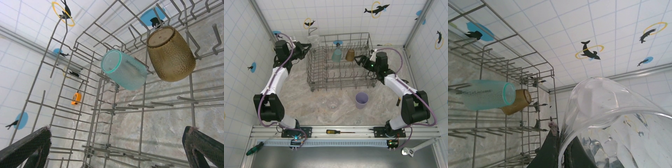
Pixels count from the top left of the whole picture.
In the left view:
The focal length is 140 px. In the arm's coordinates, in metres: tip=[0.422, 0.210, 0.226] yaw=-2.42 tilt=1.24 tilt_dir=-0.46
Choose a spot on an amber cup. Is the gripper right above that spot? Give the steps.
Amber cup: at (171, 54)
Spot straight below the gripper: (220, 159)
Error right in the picture ~ 0.020 m (measured parallel to the ground, though from here the point appears left of the landing spot)
Error up in the picture ~ 0.137 m
Picture right, in the arm's axes = (cos(yaw), sin(yaw)) = (cos(-2.42), sin(-2.42)) = (-0.751, -0.661)
Picture up, in the arm's axes = (-sin(yaw), cos(yaw)) = (0.661, -0.751)
Move = error right * picture right + error up * picture up = 0.020 * (-0.751, -0.661) + 0.137 * (0.661, -0.751) = (0.076, -0.116) m
New position = tip + move = (0.422, 0.210) + (0.076, -0.116) = (0.498, 0.094) m
Length of the move = sqrt(0.076**2 + (-0.116)**2) = 0.139 m
Lined up (within 0.02 m)? 0.139 >= 0.02, so no
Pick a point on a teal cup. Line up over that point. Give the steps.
Teal cup: at (124, 70)
Spot straight below the gripper: (220, 159)
Error right in the picture ~ -0.076 m
Error up in the picture ~ 0.160 m
Picture right, in the arm's axes = (cos(yaw), sin(yaw)) = (cos(-2.42), sin(-2.42)) = (-0.751, -0.661)
Picture up, in the arm's axes = (-sin(yaw), cos(yaw)) = (0.661, -0.751)
Move = error right * picture right + error up * picture up = -0.076 * (-0.751, -0.661) + 0.160 * (0.661, -0.751) = (0.163, -0.070) m
New position = tip + move = (0.422, 0.210) + (0.163, -0.070) = (0.585, 0.140) m
Length of the move = sqrt(0.163**2 + (-0.070)**2) = 0.177 m
Lined up to begin with (within 0.02 m)? 0.177 >= 0.02, so no
